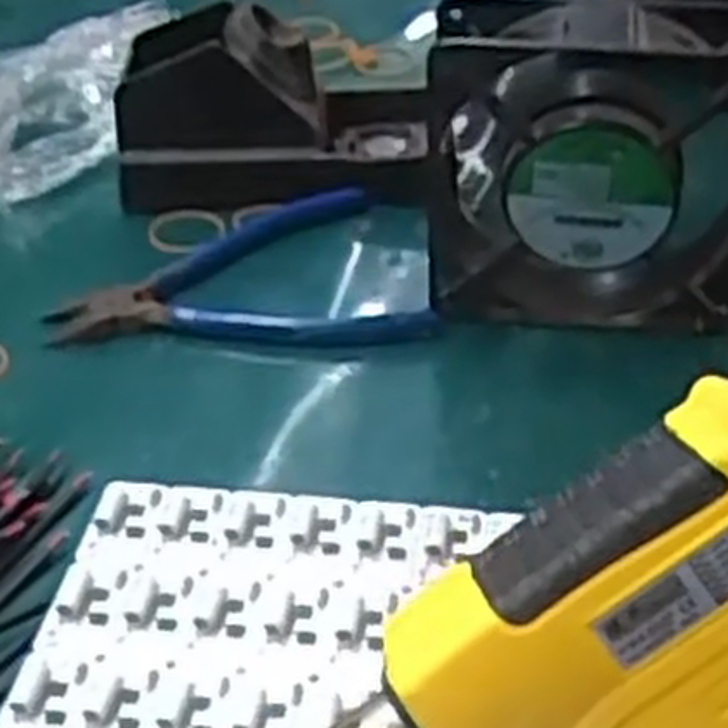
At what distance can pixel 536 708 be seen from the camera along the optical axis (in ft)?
0.71

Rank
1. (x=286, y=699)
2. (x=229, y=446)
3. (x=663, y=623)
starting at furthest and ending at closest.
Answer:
1. (x=229, y=446)
2. (x=286, y=699)
3. (x=663, y=623)

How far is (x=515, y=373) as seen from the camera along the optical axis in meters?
0.51

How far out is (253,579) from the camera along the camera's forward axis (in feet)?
1.24

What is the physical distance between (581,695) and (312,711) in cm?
13.7

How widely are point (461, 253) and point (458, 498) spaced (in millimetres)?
112

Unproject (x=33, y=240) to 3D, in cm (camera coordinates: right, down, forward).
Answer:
(-15.7, -5.8, 64.4)

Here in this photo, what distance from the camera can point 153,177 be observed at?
60.7cm

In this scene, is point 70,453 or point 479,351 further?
point 479,351

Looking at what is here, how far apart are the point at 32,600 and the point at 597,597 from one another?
0.25m

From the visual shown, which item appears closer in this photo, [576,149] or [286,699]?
[286,699]

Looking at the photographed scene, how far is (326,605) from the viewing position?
1.213 ft

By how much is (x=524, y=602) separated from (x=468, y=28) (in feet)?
1.01

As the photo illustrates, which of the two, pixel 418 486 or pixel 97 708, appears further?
pixel 418 486

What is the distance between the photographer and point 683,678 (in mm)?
219

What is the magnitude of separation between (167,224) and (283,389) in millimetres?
127

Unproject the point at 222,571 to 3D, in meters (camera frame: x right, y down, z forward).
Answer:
(-0.041, 0.060, 0.383)

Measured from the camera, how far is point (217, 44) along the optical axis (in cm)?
57.8

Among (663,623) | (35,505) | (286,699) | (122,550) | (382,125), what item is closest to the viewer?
(663,623)

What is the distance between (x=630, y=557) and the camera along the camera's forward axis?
0.21m

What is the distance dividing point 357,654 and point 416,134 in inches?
13.89

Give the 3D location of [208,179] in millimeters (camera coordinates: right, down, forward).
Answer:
(-69, -82, 607)

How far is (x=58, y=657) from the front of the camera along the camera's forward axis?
0.36 m
